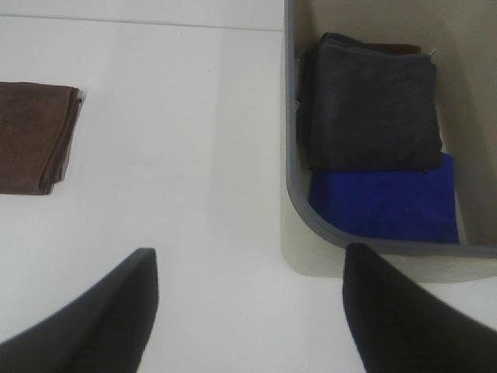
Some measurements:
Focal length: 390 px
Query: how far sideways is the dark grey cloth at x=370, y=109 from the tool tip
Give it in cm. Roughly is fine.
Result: right by 16
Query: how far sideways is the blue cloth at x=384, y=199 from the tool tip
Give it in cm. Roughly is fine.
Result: right by 16
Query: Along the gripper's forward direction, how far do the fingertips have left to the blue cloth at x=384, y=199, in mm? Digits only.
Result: 304
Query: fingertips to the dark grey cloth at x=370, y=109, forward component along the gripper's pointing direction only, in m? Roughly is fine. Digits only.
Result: 0.38
